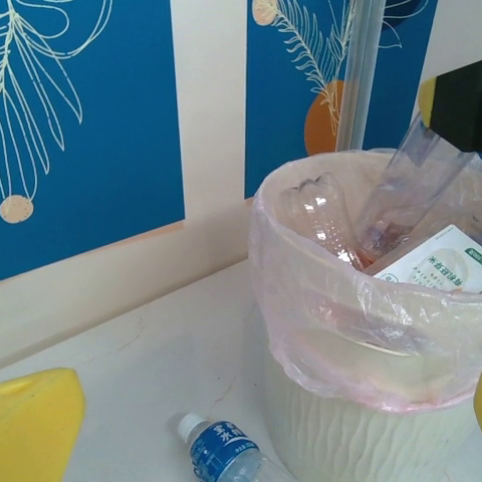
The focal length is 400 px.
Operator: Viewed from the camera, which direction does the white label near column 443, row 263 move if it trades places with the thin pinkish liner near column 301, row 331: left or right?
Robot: left
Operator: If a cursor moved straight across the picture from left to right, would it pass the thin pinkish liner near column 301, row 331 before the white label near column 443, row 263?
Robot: yes
